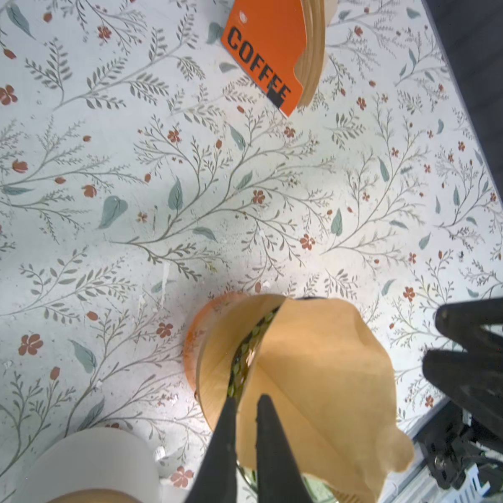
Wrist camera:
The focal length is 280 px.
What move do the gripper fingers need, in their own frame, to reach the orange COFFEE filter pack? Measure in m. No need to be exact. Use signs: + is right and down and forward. (+0.02, -0.13, +0.29)
